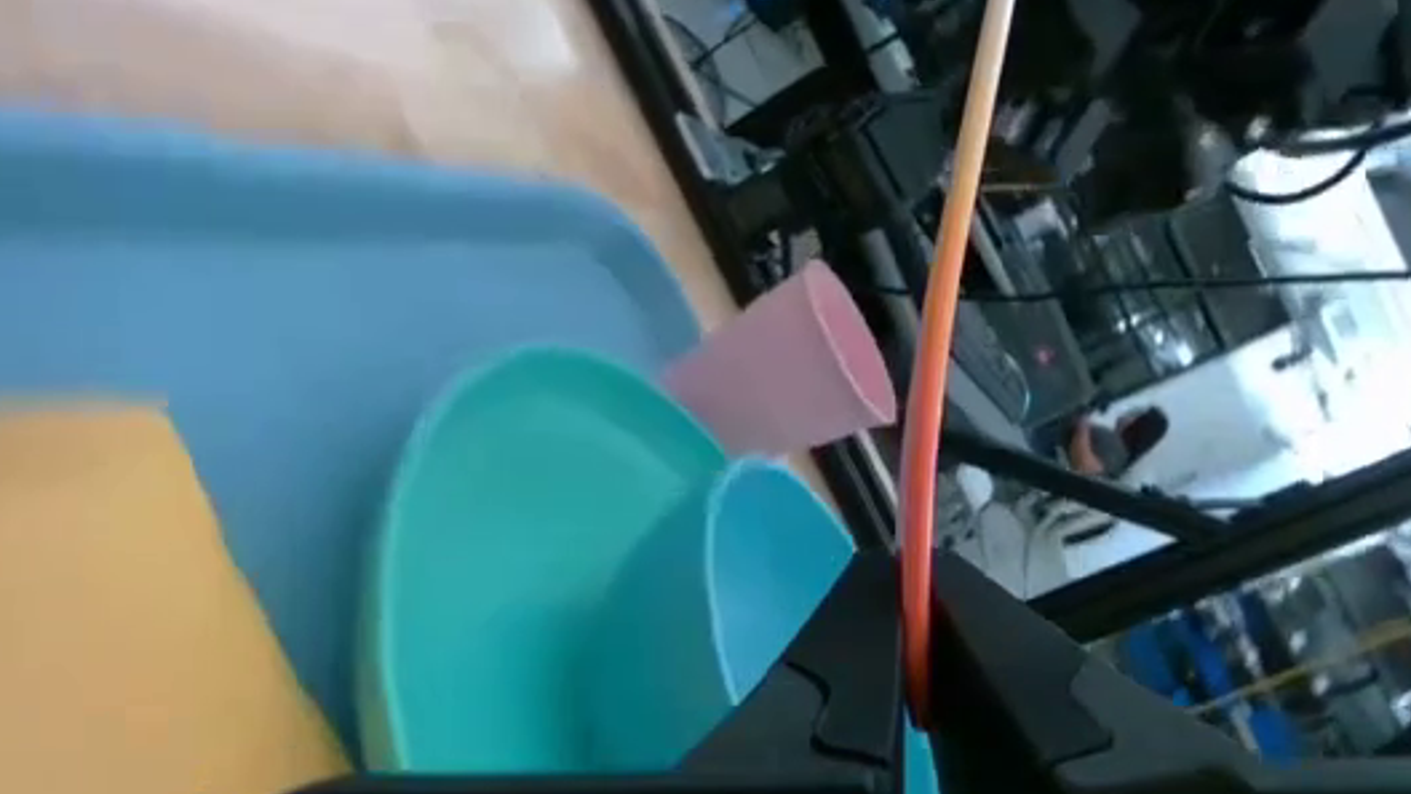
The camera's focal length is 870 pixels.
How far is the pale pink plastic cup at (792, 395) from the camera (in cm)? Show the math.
Physical size ≈ 6.9 cm
Edge pixels: (740, 315), (823, 443)
Size in the image = sqrt((823 - 740)^2 + (443 - 315)^2) = 153 px
Distance from the camera = focal length * physical size / size in the image = 870 * 6.9 / 153 = 39.2 cm
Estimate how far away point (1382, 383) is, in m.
3.995
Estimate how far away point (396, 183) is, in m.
0.290
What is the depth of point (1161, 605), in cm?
59.1
